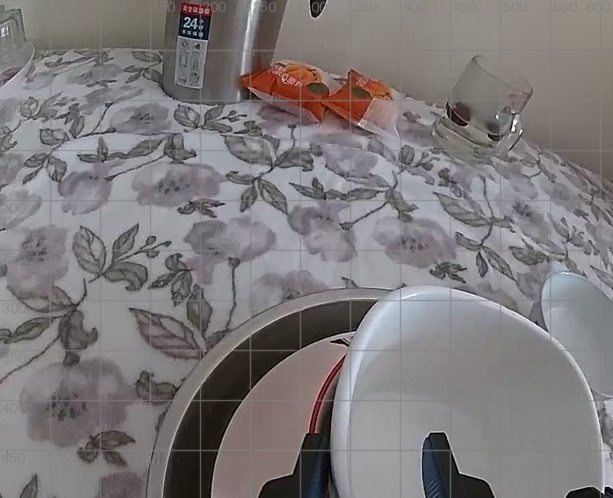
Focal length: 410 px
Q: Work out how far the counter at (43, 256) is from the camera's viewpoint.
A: 10.7 inches.
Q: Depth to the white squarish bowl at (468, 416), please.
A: 6.0 inches.
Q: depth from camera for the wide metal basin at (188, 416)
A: 6.5 inches.
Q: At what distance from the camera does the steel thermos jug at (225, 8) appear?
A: 13.8 inches.
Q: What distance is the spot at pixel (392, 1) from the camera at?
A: 18.5 inches.
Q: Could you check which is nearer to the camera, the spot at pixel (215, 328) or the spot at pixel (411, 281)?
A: The spot at pixel (215, 328).
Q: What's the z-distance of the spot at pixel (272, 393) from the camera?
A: 7.0 inches.
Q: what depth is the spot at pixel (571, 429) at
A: 4.9 inches.
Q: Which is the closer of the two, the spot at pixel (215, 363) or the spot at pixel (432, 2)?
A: The spot at pixel (215, 363).
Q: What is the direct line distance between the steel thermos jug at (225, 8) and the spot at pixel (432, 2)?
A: 10.9 inches.
